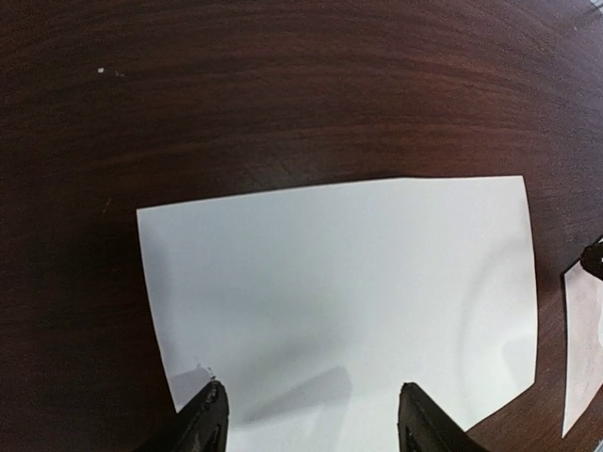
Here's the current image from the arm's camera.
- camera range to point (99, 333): 0.094 m.
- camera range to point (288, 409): 0.114 m.
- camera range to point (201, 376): 0.105 m.
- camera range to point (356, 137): 0.131 m.
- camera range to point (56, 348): 0.088 m.
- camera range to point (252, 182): 0.116 m.
